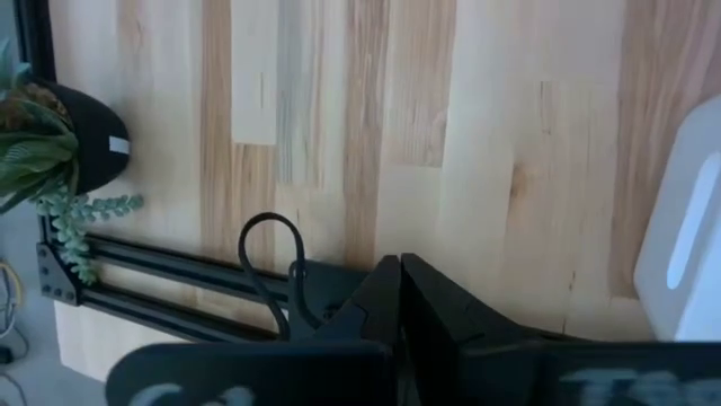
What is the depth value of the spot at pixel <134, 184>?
0.343 m
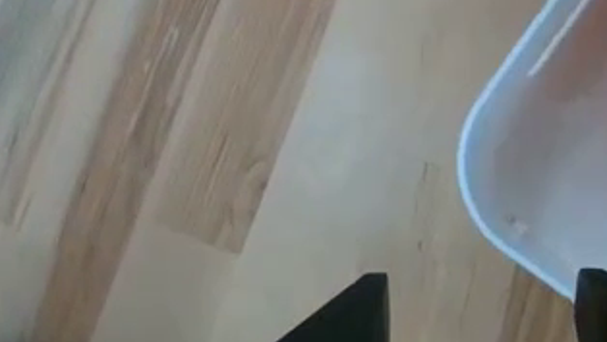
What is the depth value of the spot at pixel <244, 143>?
0.252 m
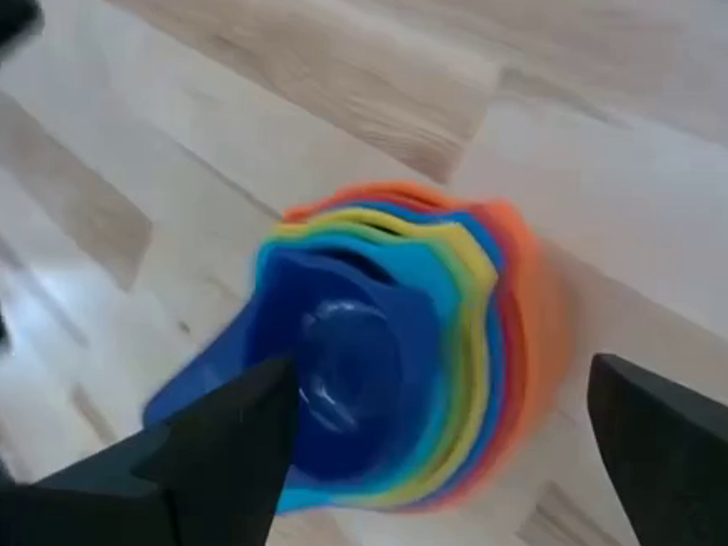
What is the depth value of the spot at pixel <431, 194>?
0.192 m
